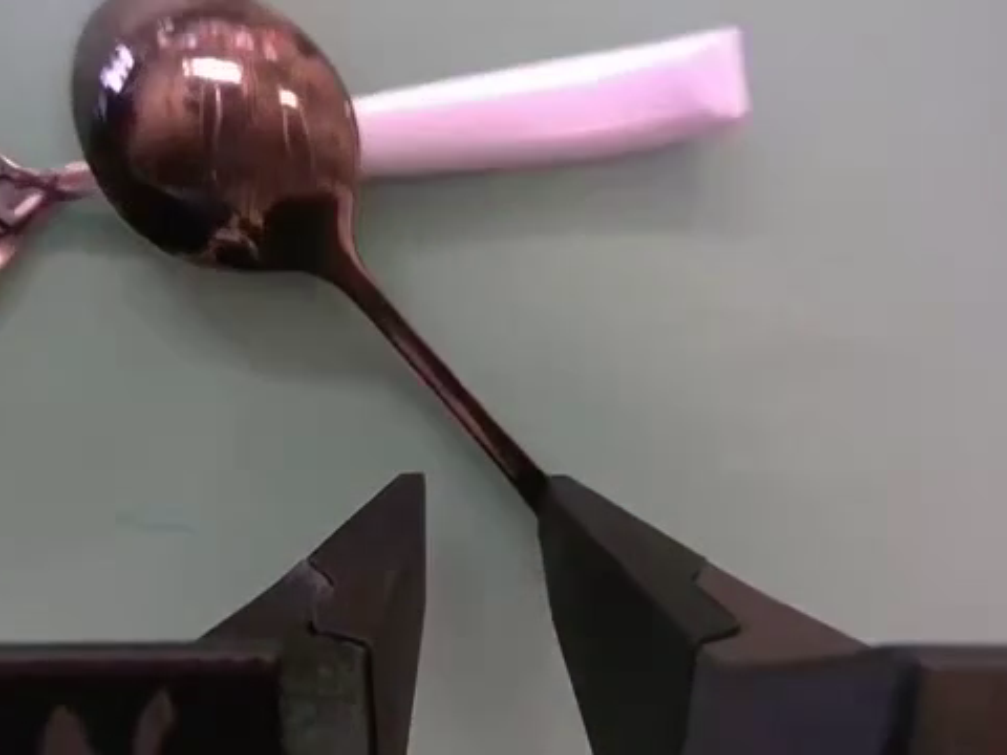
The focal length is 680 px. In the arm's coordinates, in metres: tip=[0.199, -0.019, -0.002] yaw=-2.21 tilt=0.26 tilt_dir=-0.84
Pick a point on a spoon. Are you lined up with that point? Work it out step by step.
Spoon: pixel (219, 128)
Going straight down, the gripper lands at: (478, 487)
Gap right in the picture ≈ -0.040 m
Gap up in the picture ≈ 0.057 m
Picture right, in the arm's axes = (cos(yaw), sin(yaw)) = (cos(-2.21), sin(-2.21)) = (-0.597, -0.803)
Picture up, in the arm's axes = (-sin(yaw), cos(yaw)) = (0.803, -0.597)
Move = gap right × picture right + gap up × picture up = -0.040 × (-0.597, -0.803) + 0.057 × (0.803, -0.597) = (0.070, -0.002) m
Target = tip + move = (0.199, -0.019) + (0.070, -0.002) = (0.269, -0.021) m
Length of the move = √(0.070² + (-0.002)²) = 0.070 m
Lined up (within 0.02 m)? 0.070 ≥ 0.02, so no
